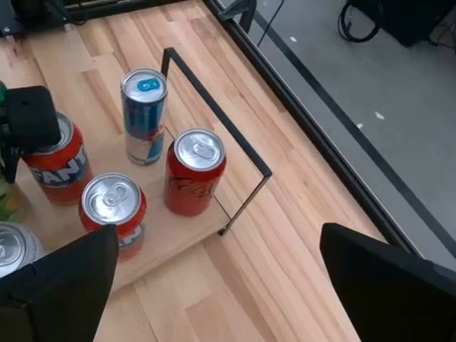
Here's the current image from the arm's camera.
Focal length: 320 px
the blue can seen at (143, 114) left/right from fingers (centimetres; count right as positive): -7
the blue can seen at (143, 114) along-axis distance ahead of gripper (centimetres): 27
